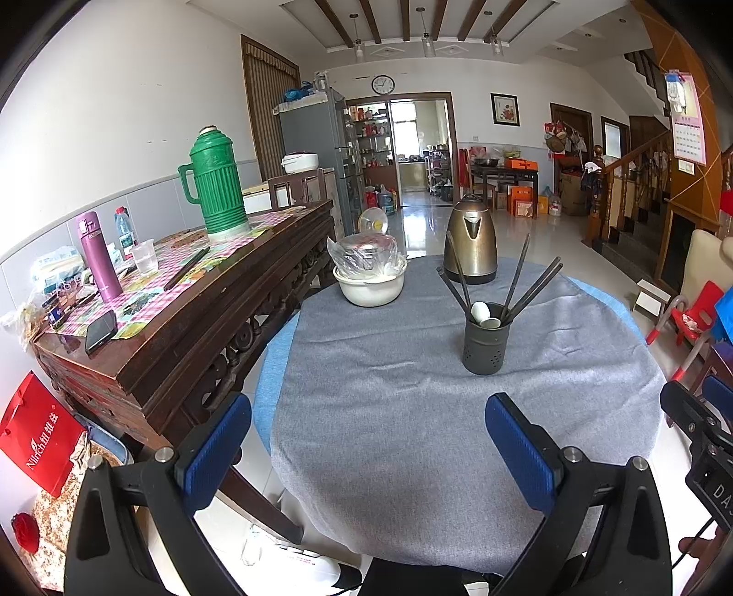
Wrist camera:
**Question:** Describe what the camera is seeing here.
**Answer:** A bright, lived-in room with a grey cloth-covered table in front, holding a metallic kettle, a white bowl with plastic over it and a dark mesh holder of utensils. A carved dark wood sideboard on the left carries a green flask and assorted clutter. Behind are a fridge, an open doorway and a staircase, and black and blue gripper fingers show at the bottom and right edges.

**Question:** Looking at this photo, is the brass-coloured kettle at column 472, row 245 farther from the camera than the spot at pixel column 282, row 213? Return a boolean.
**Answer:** false

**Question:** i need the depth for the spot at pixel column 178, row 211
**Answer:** Its depth is about 54.1 inches.

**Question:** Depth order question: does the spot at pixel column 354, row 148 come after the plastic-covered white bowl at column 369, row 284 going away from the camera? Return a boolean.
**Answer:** true

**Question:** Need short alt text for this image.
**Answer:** Wide-angle view of a home interior with robot gripper fingers in front of a cloth-covered table and a cluttered wooden sideboard.

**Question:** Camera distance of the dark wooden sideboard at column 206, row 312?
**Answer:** Roughly 16.6 inches.

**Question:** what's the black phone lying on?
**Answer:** It's on the dark wooden sideboard at the left, near its front end.

